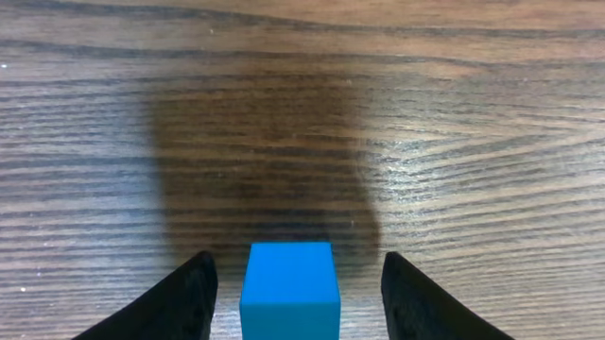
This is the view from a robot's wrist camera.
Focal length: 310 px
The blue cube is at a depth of 7.8cm.
